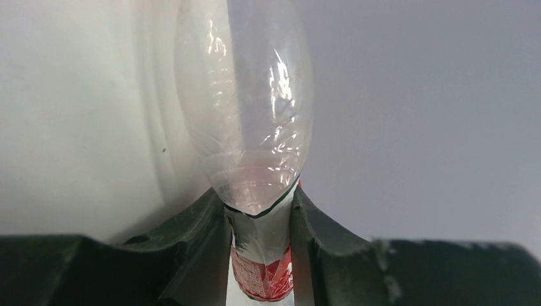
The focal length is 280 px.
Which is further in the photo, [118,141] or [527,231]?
[527,231]

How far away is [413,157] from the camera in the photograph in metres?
0.262

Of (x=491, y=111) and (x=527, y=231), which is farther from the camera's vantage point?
(x=527, y=231)

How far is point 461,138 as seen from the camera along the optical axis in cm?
24.2

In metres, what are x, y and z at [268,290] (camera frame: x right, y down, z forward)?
(0.000, 0.068, 0.140)

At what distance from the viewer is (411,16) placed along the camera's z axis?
0.184 meters

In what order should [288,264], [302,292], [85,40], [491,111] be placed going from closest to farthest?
[85,40], [302,292], [288,264], [491,111]

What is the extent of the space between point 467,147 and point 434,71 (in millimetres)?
89

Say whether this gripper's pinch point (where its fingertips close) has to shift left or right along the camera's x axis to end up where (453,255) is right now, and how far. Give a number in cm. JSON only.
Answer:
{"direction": "right", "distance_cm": 2.7}

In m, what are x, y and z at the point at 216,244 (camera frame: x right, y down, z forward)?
(-0.019, 0.032, 0.102)

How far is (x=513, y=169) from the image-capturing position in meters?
0.258

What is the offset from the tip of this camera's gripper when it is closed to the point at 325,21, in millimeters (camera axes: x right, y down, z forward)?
(44, -111, 42)

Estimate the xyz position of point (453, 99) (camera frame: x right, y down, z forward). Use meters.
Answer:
(0.148, -0.046, 0.220)

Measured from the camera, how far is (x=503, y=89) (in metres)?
0.210

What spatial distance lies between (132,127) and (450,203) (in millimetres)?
325

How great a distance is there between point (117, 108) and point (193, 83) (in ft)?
0.153

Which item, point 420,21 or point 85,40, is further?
point 420,21

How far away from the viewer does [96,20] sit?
6.3cm

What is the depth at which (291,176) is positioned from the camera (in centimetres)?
10.8

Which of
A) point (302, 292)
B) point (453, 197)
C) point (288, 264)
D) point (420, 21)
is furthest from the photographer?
point (453, 197)

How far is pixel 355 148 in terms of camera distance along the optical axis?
0.262 meters

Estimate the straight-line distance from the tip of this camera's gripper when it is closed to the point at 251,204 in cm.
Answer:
4.6

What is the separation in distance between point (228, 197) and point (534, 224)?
372mm

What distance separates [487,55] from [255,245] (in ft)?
0.692

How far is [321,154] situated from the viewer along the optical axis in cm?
27.2

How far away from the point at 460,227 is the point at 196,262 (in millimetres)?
351

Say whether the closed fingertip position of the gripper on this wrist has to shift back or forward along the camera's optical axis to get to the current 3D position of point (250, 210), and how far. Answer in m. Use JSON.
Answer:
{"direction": "back", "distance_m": 0.046}
